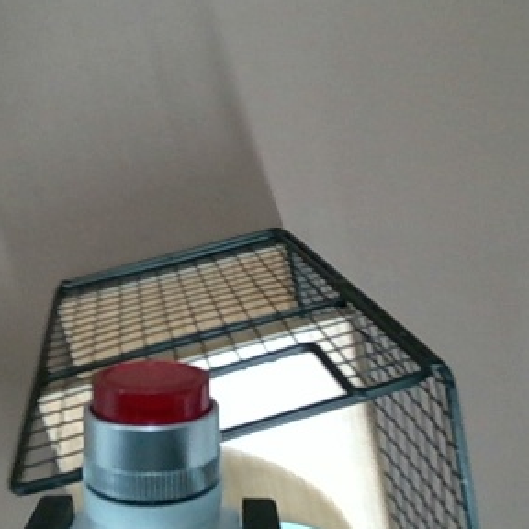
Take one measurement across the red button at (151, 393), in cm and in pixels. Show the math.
Physical size ~ 2.2 cm
Opposite edges: (94, 393), (208, 393)
Size in pixels = 208 - 94 = 114 px
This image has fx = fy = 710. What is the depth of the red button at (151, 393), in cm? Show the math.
Depth = focal length * physical size / size in pixels = 710 * 2.2 / 114 = 13.7 cm
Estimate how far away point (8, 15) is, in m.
0.43
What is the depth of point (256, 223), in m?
0.48
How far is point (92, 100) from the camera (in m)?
0.45
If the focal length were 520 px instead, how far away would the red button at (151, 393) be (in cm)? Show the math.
Depth = focal length * physical size / size in pixels = 520 * 2.2 / 114 = 10.0 cm
